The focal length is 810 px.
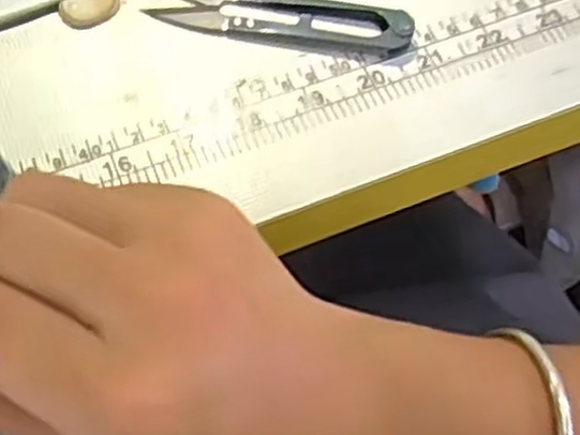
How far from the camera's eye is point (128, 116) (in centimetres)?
29.6

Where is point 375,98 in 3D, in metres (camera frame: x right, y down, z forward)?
(0.031, -0.045, 0.308)

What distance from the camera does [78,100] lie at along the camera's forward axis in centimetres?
29.7

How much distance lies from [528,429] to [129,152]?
0.515 feet

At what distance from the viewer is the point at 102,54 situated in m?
0.30

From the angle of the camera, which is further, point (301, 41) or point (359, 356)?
point (301, 41)

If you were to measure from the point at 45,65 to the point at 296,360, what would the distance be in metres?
0.17

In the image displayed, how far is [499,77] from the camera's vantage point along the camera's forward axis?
31.6 cm

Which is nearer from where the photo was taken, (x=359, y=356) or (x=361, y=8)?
(x=359, y=356)

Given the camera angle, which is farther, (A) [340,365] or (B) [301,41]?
(B) [301,41]

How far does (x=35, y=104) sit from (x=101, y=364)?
0.16 m

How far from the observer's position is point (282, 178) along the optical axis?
29.0 centimetres

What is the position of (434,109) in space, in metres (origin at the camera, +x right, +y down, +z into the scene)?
(0.052, -0.040, 0.306)

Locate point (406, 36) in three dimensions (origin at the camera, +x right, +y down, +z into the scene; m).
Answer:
(0.043, -0.069, 0.311)

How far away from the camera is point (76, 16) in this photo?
1.012ft

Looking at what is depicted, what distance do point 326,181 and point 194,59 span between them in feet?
0.23

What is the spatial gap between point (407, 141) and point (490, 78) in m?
0.04

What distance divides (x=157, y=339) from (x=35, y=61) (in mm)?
174

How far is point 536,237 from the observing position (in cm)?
98.6

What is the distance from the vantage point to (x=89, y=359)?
164 millimetres

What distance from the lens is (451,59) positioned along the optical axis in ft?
1.05
